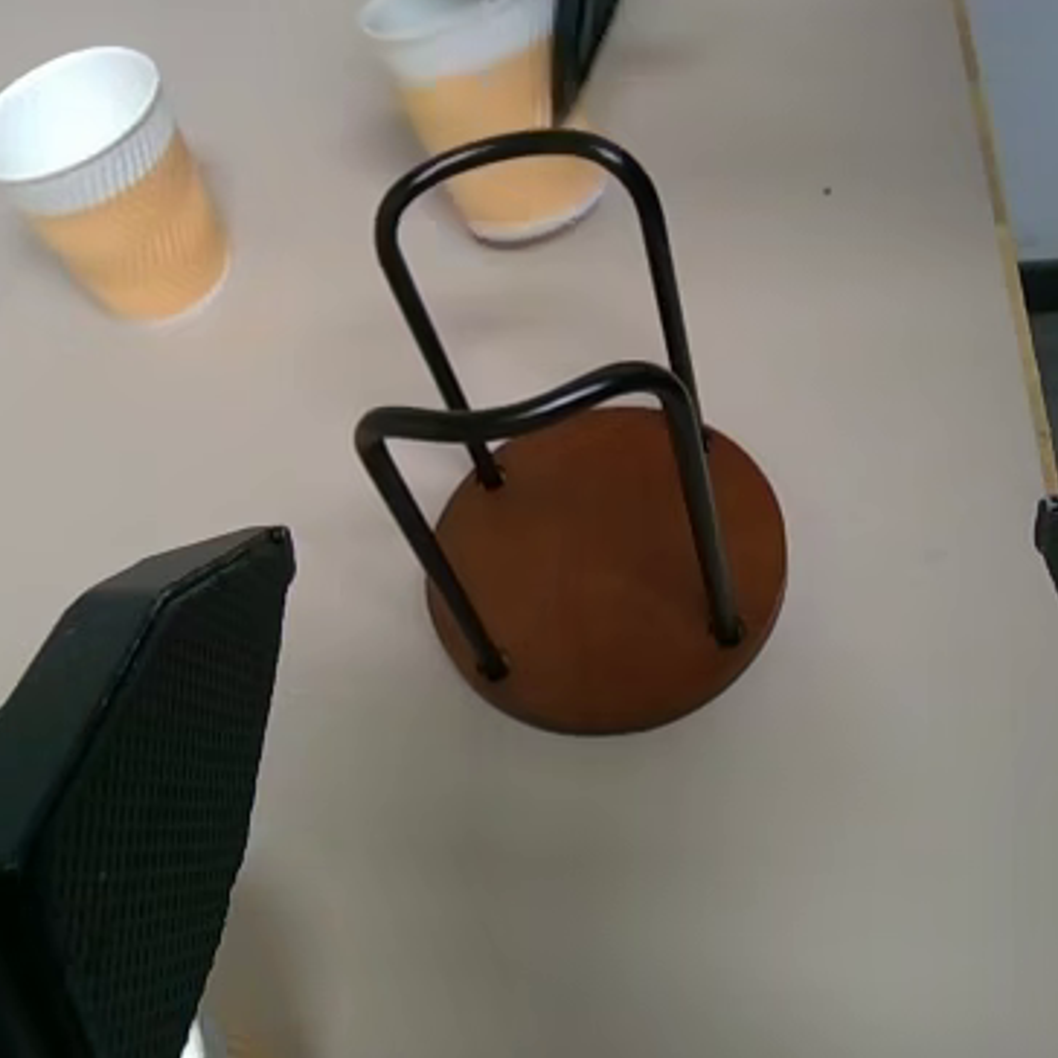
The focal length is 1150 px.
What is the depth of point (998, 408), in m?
0.319
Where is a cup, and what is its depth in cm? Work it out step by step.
Position in the image: (138, 210)
Edge pixels: (26, 73), (219, 286)
Apparent size = √((219 − 26)² + (286 − 73)²) = 287 px
True size ≈ 10.0 cm
Distance = focal length × true size ÷ apparent size = 1150 × 10.0 ÷ 287 = 40.1 cm
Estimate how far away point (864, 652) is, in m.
0.287
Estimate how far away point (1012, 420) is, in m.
0.317
